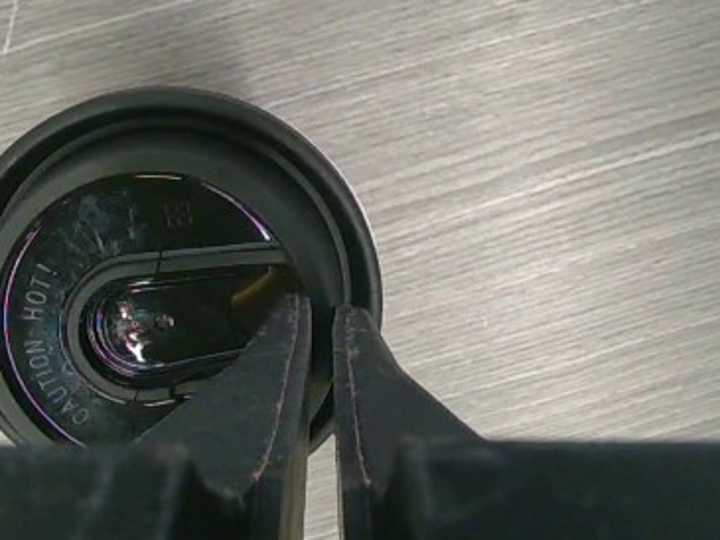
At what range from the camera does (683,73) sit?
0.263m

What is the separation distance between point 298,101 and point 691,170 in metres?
0.140

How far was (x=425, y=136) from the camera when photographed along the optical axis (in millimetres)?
256

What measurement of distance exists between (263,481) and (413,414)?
0.077 ft

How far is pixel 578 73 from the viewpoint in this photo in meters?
0.257

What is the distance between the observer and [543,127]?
26.1 centimetres

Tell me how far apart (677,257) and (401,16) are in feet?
0.435

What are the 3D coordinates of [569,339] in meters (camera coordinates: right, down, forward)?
(0.076, 0.025, 0.285)

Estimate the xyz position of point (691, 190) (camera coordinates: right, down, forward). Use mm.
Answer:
(117, -28, 275)

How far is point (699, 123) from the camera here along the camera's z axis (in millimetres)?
269

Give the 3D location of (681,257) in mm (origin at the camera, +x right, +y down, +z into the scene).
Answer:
(116, -5, 282)

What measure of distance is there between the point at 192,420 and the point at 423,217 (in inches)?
7.21

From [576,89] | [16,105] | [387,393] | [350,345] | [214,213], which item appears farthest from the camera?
[576,89]

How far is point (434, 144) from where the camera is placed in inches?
10.12

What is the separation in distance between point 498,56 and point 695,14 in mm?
69

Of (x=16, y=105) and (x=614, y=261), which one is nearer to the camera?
(x=16, y=105)

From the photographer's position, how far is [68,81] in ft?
0.768

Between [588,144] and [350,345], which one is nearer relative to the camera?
[350,345]

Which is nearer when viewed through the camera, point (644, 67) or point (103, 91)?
point (103, 91)

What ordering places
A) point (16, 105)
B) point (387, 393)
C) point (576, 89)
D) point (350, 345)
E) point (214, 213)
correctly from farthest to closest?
point (576, 89) > point (16, 105) > point (214, 213) > point (350, 345) > point (387, 393)

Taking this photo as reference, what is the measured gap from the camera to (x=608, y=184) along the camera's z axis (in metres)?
0.270

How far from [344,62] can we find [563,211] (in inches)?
3.63

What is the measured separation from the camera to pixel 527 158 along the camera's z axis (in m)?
0.263
